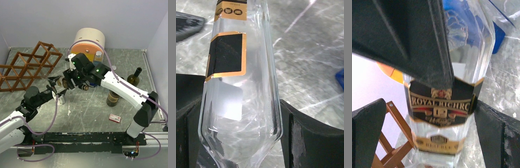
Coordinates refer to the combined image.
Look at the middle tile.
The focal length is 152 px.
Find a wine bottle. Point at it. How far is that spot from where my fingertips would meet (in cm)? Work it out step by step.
Where the fingertips would meet: pixel (242, 102), depth ≈ 14.9 cm
Wine bottle: pixel (238, 87), depth ≈ 12.5 cm
Forward = object depth - fingertip depth = 12.5 - 14.9 = -2.4 cm
Right of the fingertips ≈ -0.2 cm
Down from the fingertips ≈ -1.5 cm
Total distance = sqrt(forward^2 + right^2 + down^2) = sqrt((-2.4)^2 + (-0.2)^2 + (-1.5)^2) = 2.8 cm
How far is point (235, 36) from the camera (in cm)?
15.1
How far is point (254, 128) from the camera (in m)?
0.114
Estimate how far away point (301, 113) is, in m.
0.101
